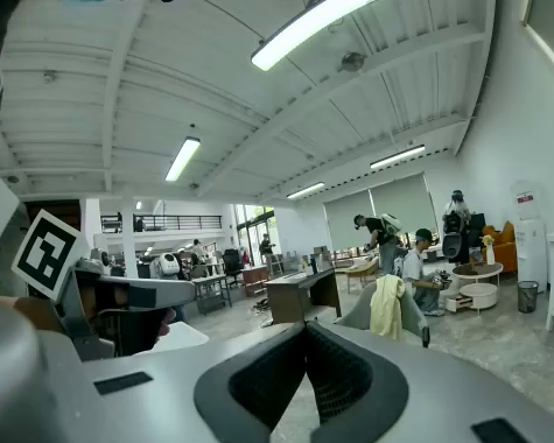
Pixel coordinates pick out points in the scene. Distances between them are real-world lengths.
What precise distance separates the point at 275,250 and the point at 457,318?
180.16 inches

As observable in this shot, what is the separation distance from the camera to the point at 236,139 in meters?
2.668

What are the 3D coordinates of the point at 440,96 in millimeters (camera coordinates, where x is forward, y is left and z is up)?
(1650, -2276, 1970)

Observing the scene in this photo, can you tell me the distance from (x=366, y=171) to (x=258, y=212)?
10.997 ft

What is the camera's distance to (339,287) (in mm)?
3578

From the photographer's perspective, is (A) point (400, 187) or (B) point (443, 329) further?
(A) point (400, 187)

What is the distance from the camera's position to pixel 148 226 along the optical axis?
5127mm

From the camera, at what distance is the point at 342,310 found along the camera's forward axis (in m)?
2.304

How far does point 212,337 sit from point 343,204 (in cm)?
454.9

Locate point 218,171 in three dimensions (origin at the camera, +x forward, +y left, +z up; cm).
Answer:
(327.8, 109.5, 92.3)

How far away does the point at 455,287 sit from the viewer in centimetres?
168.2

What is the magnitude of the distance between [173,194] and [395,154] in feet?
15.372

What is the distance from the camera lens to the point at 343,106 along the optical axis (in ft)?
7.091

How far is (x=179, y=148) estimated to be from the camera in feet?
8.619

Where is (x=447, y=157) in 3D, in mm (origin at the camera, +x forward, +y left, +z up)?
(3109, -4167, 1758)

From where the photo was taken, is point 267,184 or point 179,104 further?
point 267,184

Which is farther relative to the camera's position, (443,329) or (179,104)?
(179,104)

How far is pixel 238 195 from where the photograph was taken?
491.5cm

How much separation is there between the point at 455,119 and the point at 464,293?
9.445ft

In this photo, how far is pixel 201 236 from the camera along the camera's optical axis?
212.49 inches

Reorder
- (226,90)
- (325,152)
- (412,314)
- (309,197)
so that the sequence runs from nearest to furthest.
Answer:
(412,314), (226,90), (325,152), (309,197)

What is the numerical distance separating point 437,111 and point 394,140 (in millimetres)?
939

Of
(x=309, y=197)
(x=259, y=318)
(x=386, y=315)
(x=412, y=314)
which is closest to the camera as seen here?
(x=412, y=314)
